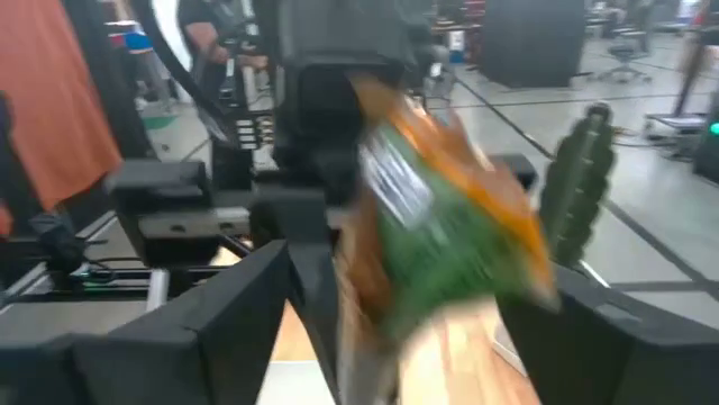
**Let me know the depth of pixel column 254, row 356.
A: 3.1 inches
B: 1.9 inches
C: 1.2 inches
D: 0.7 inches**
A

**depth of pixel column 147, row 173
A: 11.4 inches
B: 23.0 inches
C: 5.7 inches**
C

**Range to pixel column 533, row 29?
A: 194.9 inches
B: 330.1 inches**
A

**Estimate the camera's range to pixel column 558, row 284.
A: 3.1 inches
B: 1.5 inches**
A

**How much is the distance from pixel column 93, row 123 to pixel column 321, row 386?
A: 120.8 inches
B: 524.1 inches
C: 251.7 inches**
A

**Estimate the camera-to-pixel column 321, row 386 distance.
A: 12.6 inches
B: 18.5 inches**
B

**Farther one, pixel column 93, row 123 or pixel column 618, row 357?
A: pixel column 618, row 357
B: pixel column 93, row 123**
B

